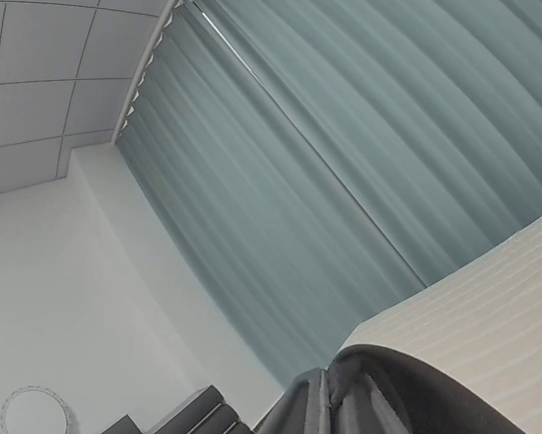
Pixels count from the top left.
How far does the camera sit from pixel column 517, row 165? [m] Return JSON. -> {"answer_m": 1.171}
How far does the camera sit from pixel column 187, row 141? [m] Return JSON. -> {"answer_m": 2.435}
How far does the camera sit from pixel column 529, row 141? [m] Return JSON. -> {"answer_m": 1.110}
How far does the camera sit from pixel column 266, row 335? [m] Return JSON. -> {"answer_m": 2.491}
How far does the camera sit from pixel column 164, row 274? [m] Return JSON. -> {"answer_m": 2.663}
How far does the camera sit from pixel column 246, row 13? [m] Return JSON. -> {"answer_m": 1.820}
